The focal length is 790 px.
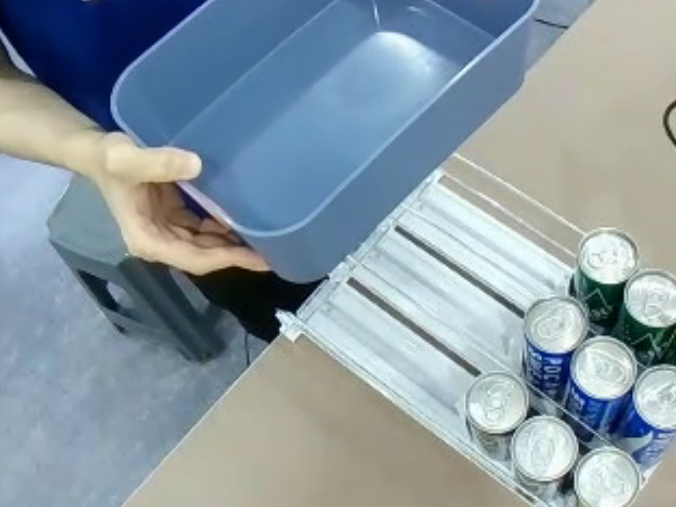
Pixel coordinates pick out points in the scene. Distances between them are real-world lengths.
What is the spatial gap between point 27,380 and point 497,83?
1689 millimetres

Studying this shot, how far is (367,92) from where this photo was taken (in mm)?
605

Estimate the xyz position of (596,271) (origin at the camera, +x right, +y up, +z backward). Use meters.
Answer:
(0.210, -0.013, -0.611)

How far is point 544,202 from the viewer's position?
0.805 meters

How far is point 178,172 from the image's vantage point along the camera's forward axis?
48.8 centimetres

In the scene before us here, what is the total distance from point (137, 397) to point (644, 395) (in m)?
1.452

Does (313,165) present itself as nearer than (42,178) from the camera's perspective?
Yes

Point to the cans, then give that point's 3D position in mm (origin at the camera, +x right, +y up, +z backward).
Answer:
(596, 388), at (197, -101, -565)

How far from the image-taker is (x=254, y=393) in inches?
30.62

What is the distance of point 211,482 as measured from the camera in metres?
0.744

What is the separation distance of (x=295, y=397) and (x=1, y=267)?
1602mm

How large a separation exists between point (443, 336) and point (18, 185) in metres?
1.826

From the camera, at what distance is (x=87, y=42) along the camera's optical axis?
2.108 ft

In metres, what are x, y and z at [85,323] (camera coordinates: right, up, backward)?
(-0.648, -0.172, -1.926)

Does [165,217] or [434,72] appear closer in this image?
[165,217]

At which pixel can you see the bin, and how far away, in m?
(328, 70), 0.622 m

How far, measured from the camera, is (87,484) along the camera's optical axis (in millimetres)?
1715

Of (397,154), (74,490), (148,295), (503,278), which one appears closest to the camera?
(397,154)

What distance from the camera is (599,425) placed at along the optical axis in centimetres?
61.1
